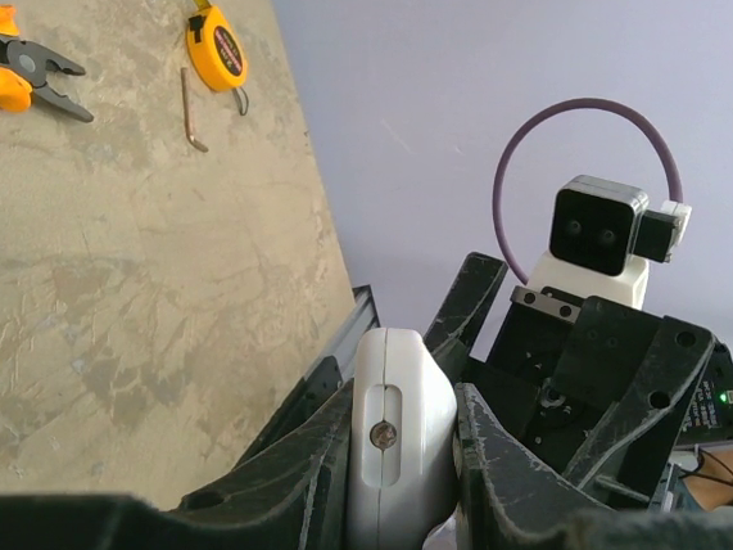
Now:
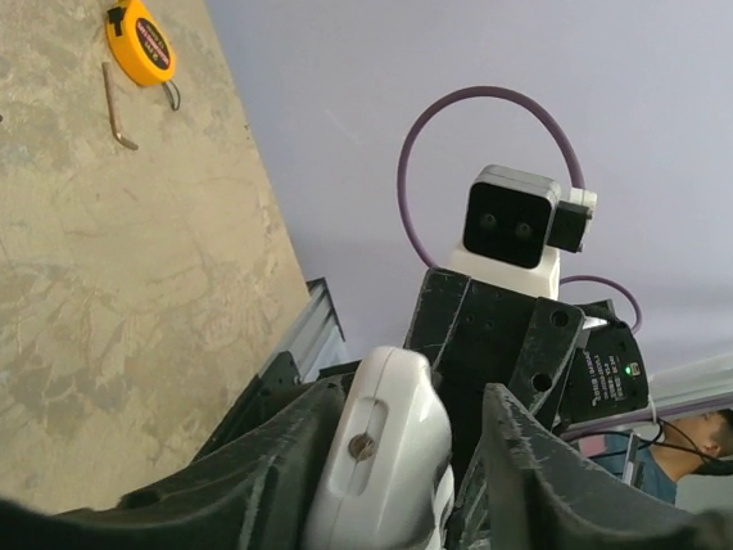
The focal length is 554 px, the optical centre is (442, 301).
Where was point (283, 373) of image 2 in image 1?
[327, 377]
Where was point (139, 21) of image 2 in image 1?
[217, 29]
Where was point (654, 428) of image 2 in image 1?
[693, 458]
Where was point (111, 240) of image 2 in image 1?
[179, 239]
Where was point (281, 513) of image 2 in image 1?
on the gripper
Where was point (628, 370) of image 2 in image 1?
moved
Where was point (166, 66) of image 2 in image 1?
[238, 72]
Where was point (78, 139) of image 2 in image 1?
[156, 140]
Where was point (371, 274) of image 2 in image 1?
[416, 284]
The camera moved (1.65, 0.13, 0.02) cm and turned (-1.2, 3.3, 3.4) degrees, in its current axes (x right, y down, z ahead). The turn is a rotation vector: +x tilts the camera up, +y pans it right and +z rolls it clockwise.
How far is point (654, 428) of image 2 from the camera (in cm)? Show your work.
Match in image 1: (693, 458)
Lens distortion: small
Corrected for the turn = (693, 458) rotated by (1.2, -3.3, -3.4) degrees = (662, 428)
Disparity in x = 662 − 654 = 8 px, too small to triangulate
Depth by eye ≈ 80.6 cm
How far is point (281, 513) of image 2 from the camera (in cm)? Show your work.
Match in image 1: it moves with the camera, so can't triangulate
Depth by eye ≈ 9.5 cm
